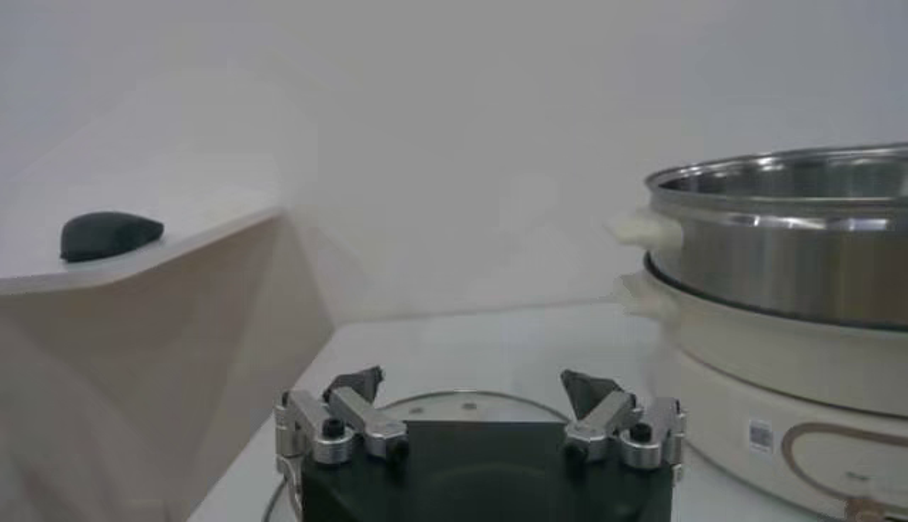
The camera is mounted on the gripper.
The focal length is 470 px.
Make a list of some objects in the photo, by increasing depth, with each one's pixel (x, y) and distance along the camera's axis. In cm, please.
- stainless steel steamer pot: [807, 234]; 27.3 cm
- white electric cooker: [775, 285]; 29.0 cm
- black computer mouse: [101, 234]; 44.4 cm

